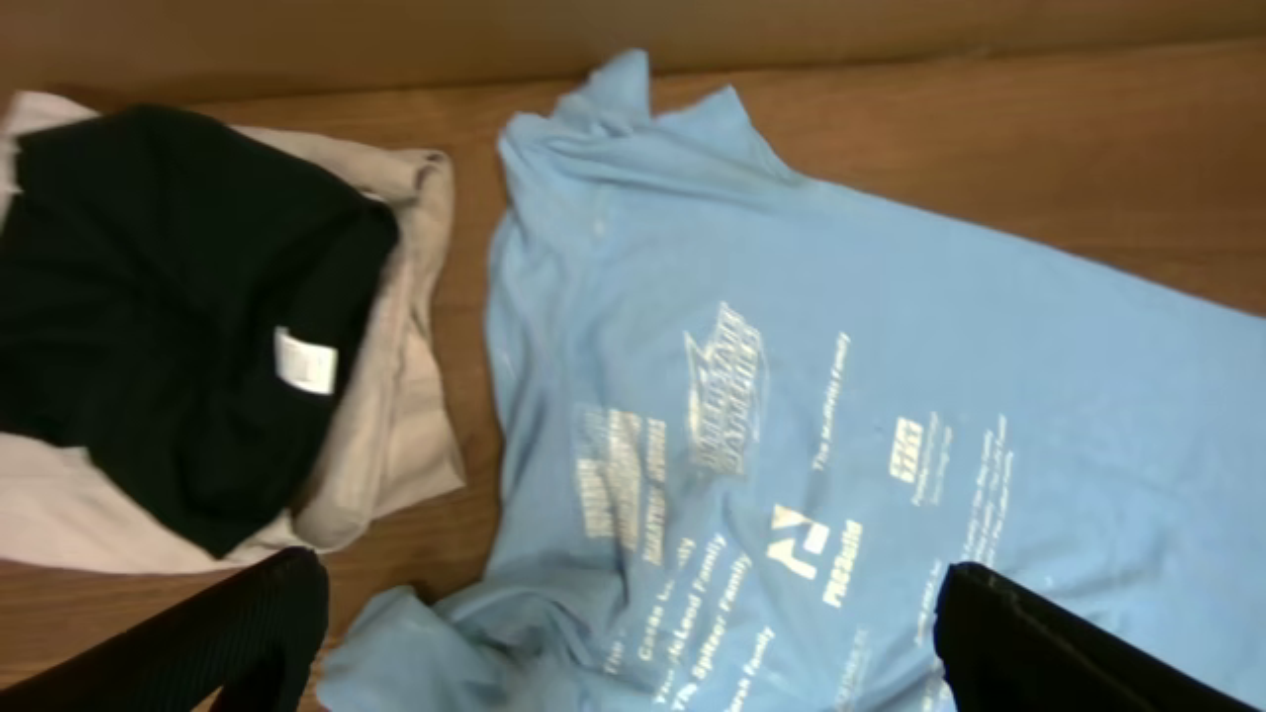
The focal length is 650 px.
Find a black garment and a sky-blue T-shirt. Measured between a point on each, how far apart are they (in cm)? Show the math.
Black garment: at (190, 244), depth ≈ 34.6 cm
Sky-blue T-shirt: at (841, 394), depth ≈ 44.9 cm
Offset across the image ≈ 39.5 cm
Depth offset = 44.9 - 34.6 = 10.3 cm
Straight-line distance = √(offset across the image² + depth offset²) = √(39.5² + 10.3²) = 40.8 cm
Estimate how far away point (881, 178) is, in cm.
47.9
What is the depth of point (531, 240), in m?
0.457
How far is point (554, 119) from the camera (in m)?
0.474
